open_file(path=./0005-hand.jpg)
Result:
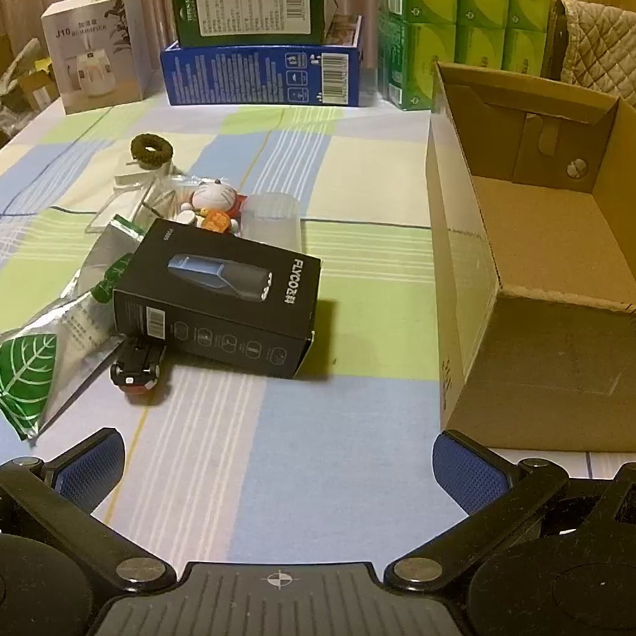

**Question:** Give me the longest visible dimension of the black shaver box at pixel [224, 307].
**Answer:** 126 mm.

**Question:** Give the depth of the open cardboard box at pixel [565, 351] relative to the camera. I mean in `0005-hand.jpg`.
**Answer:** 194 mm.

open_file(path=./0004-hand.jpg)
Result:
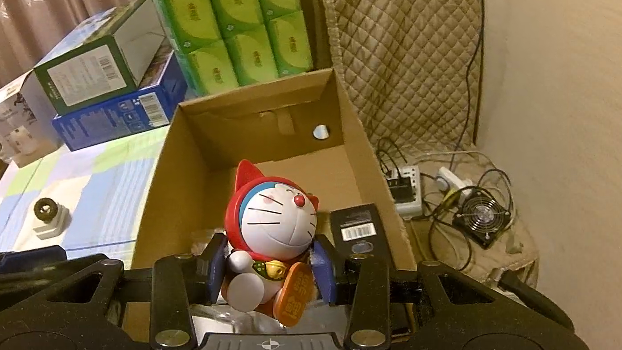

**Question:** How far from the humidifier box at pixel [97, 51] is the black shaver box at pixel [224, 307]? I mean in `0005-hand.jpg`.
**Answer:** 552 mm.

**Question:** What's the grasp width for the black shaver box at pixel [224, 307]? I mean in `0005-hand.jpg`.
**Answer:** 88 mm.

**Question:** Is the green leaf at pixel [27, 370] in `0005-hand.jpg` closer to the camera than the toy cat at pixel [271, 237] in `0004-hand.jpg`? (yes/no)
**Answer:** No.

